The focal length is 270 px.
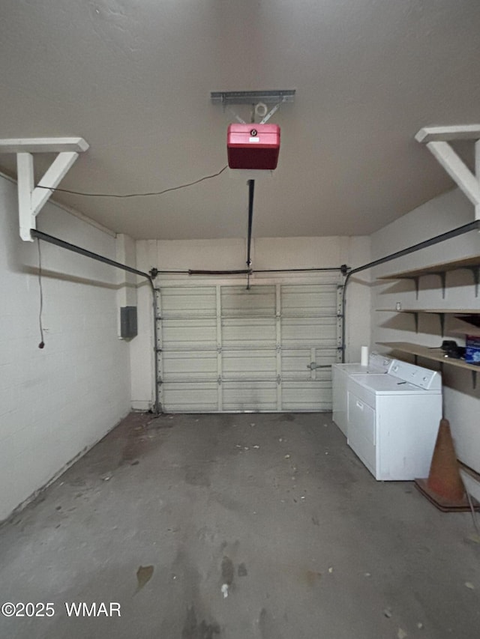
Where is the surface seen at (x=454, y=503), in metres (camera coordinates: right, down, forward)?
(1.65, 1.42, 2.09)

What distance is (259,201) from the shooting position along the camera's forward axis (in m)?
2.66

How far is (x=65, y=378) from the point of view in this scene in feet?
8.81

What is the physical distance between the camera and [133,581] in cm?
152

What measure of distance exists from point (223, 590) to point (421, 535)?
1.36 metres

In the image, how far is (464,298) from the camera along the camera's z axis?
2.29 metres

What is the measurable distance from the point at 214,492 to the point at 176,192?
266cm

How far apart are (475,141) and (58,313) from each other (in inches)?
141

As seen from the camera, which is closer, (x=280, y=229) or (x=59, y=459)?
(x=59, y=459)

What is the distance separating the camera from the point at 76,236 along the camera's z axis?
9.53 feet

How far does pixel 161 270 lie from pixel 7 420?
2.68 metres

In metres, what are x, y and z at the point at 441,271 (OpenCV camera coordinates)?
(1.88, -0.45, 2.53)

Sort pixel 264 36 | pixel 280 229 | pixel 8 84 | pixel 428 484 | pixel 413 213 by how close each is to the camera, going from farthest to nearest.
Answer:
pixel 280 229 > pixel 413 213 > pixel 428 484 > pixel 8 84 > pixel 264 36

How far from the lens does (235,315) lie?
412cm

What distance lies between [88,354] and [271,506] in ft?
8.04

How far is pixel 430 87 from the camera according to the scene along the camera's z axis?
131 cm

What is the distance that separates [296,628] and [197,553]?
67cm

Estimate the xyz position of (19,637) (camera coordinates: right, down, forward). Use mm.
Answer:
(-1045, 1504, 1278)

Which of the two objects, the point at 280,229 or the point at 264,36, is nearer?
the point at 264,36

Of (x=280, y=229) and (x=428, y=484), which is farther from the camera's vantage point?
(x=280, y=229)

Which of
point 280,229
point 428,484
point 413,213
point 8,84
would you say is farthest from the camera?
point 280,229

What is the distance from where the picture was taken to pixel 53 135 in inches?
65.7

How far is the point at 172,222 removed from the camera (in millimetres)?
3312
